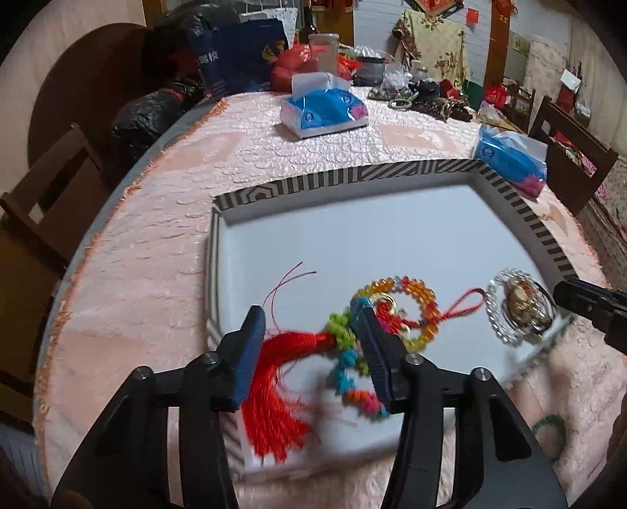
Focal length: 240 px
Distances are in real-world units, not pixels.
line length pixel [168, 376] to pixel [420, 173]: 286 millimeters
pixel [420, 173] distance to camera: 245 millimeters
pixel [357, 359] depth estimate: 143 millimeters
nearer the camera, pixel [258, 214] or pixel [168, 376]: pixel [168, 376]
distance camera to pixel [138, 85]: 691 millimeters
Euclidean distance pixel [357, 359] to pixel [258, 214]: 164 millimeters
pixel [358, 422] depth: 124 millimeters
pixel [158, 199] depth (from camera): 284 millimeters
